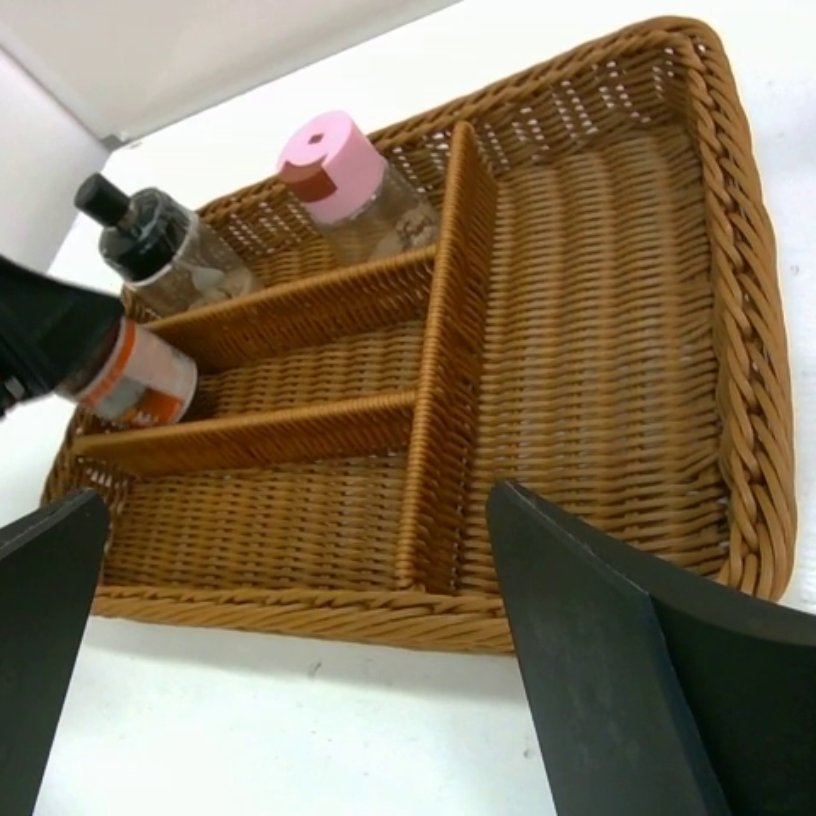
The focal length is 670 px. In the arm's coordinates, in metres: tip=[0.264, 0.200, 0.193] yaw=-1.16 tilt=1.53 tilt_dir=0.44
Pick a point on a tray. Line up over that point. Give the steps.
Tray: at (757, 340)
Going straight down, the gripper lands at: (552, 672)
Error right in the image: about 0.106 m
Error up in the image: about 0.077 m
Image right, in the arm's axes = (cos(yaw), sin(yaw)) = (cos(-1.16), sin(-1.16)) = (0.399, -0.917)
Image up, in the arm's axes = (-sin(yaw), cos(yaw)) = (0.917, 0.399)
Move = error right * image right + error up * image up = 0.106 * (0.399, -0.917) + 0.077 * (0.917, 0.399) = (0.113, -0.066) m
Goal = tip + move = (0.264, 0.200) + (0.113, -0.066) = (0.377, 0.134) m
Length of the move = sqrt(0.113^2 + (-0.066)^2) = 0.131 m
Lined up before moving (within 0.02 m)? 0.131 >= 0.02, so no
